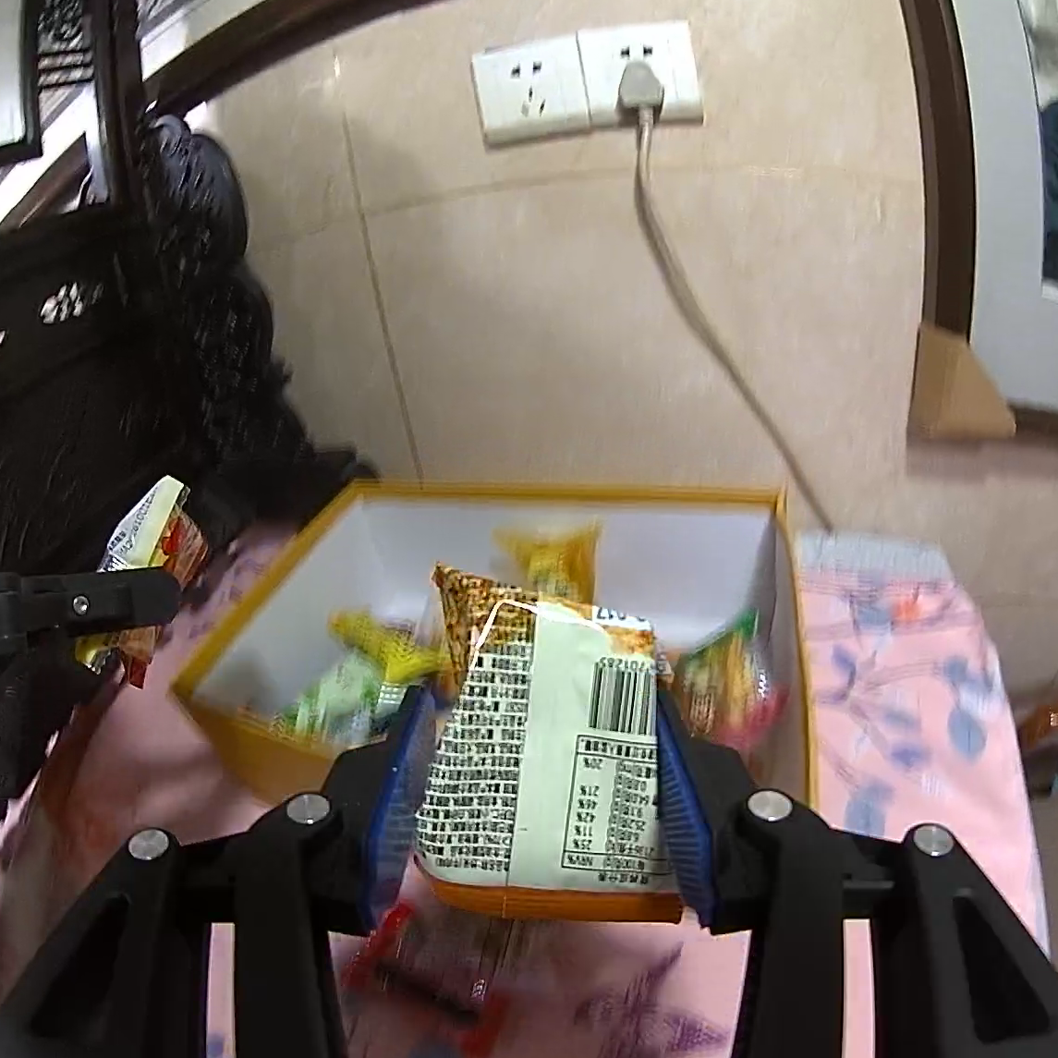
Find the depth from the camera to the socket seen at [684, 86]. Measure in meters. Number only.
0.30

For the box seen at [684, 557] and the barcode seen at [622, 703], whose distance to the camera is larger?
box

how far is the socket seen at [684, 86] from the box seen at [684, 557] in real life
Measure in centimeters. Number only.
35

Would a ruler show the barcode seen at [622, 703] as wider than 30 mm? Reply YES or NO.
NO

